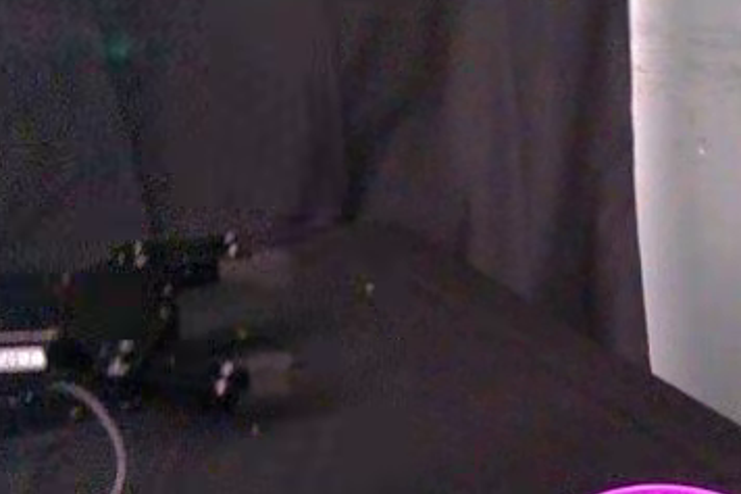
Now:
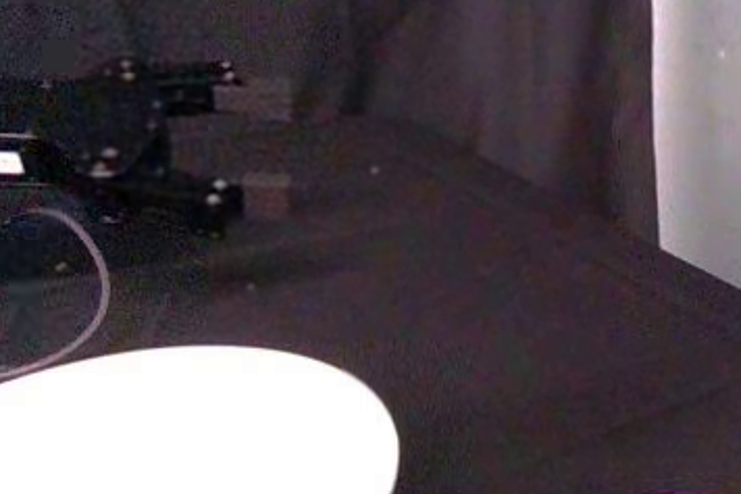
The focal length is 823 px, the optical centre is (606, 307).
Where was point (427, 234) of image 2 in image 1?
[422, 360]
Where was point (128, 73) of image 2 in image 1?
[139, 259]
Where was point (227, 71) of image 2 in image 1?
[231, 245]
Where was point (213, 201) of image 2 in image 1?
[221, 387]
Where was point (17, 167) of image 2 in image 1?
[40, 361]
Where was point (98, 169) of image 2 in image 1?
[115, 364]
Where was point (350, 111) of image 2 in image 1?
[346, 218]
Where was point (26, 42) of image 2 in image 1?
[36, 176]
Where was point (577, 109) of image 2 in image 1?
[564, 207]
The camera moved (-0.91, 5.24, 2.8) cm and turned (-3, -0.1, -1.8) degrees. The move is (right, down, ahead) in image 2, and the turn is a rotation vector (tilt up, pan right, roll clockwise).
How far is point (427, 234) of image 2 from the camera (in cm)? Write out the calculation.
Match in image 1: (422, 360)
Lens distortion: small
With the camera's turn undone = (422, 360) rotated by (3, 0.1, 1.8) degrees = (423, 311)
Disparity in y = 311 - 234 = 77 px
Pixels from centre = 311 - 307 = 4 px
Depth = (focal length × move down - pixels from centre × move ahead) / disparity = (823 × 5.24 - 4 × 2.8) / 77 = (4312.52 - 11.2) / 77 = 4301.32 / 77 = 55.9 cm
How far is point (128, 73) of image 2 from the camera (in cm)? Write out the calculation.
Match in image 1: (139, 259)
Lens distortion: small
With the camera's turn undone = (139, 259) rotated by (3, 0.1, 1.8) degrees = (141, 201)
Disparity in y = 201 - 73 = 128 px
Pixels from centre = 201 - 307 = -106 px
Depth = (focal length × move down - pixels from centre × move ahead) / disparity = (823 × 5.24 - (-106) × 2.8) / 128 = (4312.52 - (-296.8)) / 128 = 4609.32 / 128 = 36.0 cm
